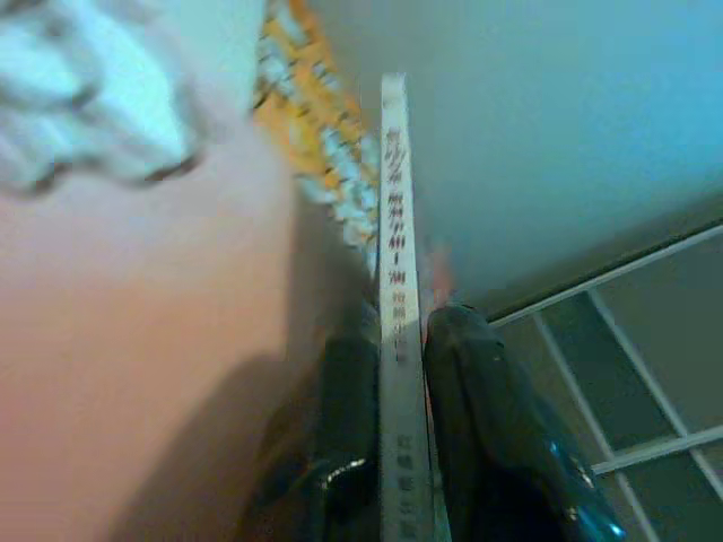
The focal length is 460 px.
1. Tell me the distance from the viewpoint to the spot at <484, 333>. A rough figure will do.
3in
2. How much distance separates the camera from the spot at <381, 480>? A rough figure will do.
3in
3. Give the depth of the spot at <409, 418> relative to the camera. A rough figure will do.
3in
4. What depth does the camera see the spot at <263, 96> at? A rough figure will do.
23in
5. From this vantage point, how far off is the spot at <437, 455>? A rough figure will do.
3in
6. In this picture, how far from the camera is the spot at <436, 429>? A rough figure will do.
3in
7. Determine the distance from the spot at <437, 455> to the spot at <263, 96>. A rough figure will do.
23in
